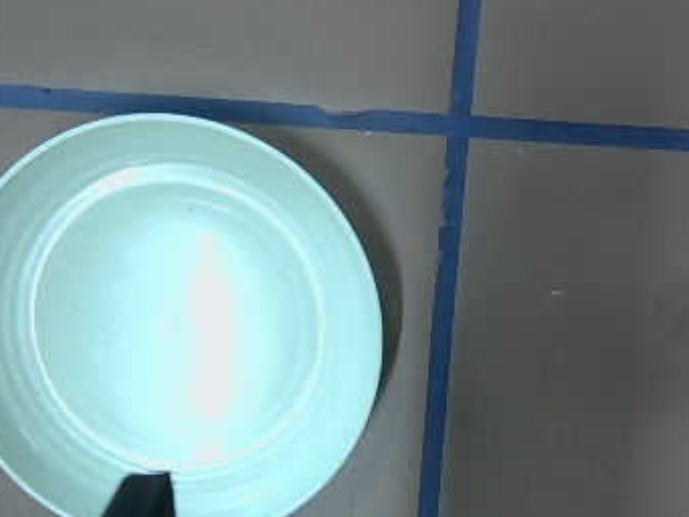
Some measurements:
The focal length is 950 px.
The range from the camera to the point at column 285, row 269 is 43.1 cm.
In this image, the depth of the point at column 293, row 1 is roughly 41.8 cm.
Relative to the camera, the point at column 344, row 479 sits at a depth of 45.5 cm.
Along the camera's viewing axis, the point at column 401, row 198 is 42.9 cm out.
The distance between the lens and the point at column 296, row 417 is 44.0 cm.
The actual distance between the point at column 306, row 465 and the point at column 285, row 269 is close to 9.0 cm.
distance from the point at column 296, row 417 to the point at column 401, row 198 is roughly 11.2 cm
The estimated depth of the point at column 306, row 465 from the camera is 43.5 cm.
